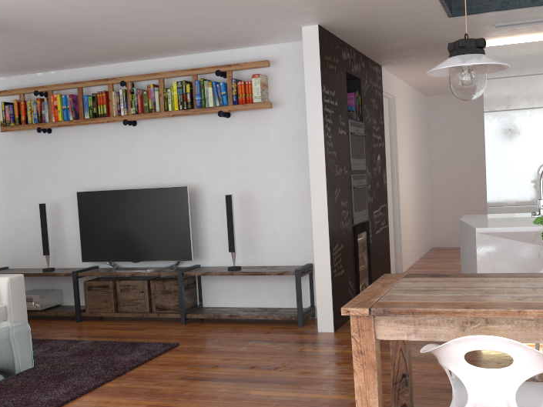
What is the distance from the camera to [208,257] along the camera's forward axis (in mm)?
6585

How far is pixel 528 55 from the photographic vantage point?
250 inches

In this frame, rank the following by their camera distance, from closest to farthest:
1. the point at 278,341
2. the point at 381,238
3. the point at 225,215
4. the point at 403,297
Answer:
the point at 403,297 → the point at 278,341 → the point at 225,215 → the point at 381,238

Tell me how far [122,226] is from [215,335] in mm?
1595

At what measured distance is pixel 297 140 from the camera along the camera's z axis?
244 inches

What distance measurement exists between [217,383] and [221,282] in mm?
2206

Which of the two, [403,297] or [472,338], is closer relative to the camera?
[472,338]

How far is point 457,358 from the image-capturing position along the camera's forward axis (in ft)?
8.05

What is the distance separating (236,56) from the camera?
637cm

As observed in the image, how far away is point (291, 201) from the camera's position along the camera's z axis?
6.25 m

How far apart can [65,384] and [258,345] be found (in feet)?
4.87

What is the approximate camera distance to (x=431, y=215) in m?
11.3

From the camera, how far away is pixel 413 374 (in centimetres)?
431

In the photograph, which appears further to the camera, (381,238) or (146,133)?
(381,238)

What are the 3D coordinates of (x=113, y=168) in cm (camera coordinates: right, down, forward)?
(-157, -35, 690)

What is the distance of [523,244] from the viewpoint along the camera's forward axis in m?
4.71

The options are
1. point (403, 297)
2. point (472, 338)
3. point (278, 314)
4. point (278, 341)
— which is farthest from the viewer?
point (278, 314)

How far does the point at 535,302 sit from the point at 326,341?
2725 millimetres

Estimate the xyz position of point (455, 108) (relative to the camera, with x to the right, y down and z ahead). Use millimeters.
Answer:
(2996, -1553, 11067)

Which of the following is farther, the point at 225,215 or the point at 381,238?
the point at 381,238

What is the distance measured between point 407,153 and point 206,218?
373 cm

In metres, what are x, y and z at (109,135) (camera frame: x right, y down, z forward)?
(-1.61, -0.68, 6.90)

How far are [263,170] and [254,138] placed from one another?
311 millimetres
